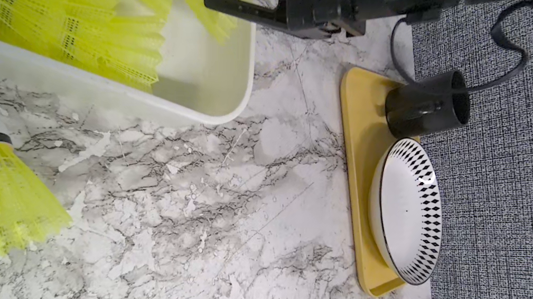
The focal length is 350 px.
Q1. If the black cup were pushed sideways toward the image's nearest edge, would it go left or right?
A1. Right

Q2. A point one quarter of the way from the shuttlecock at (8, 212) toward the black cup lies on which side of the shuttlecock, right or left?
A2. Right

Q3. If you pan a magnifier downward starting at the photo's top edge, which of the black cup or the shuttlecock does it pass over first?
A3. The black cup

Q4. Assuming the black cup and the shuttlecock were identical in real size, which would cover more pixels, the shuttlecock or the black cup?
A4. The shuttlecock

